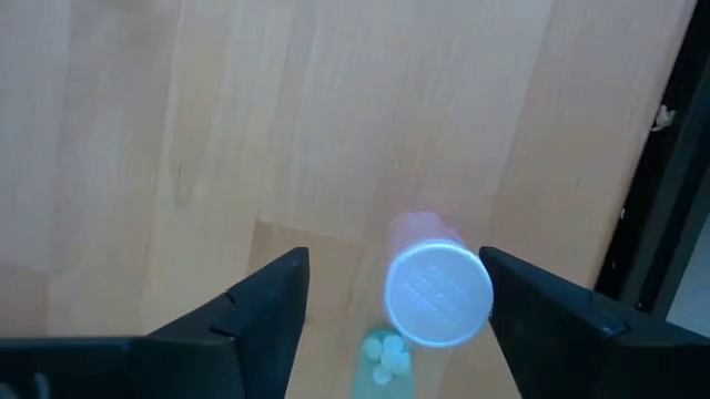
Of the spot at pixel <515, 374> and the spot at pixel <490, 91>, which sits deeper in the scene?
spot at pixel <490, 91>
Which of these two is further from the camera: the spot at pixel <549, 84>, the spot at pixel <250, 268>?
spot at pixel <250, 268>
From this vantage point, how far off is the spot at pixel <395, 208>? (Unit: inches) Just the number.
5.9
Please compute the straight-line distance between the spot at pixel <567, 126> and the spot at pixel <250, 268>. (Unit: inches) Just the number.
5.7
Camera distance of the spot at pixel <567, 126>? (Unit: inches) Just the number.
5.5
Say the depth of the spot at pixel <192, 104>. (Unit: inches) Just the number.
5.9
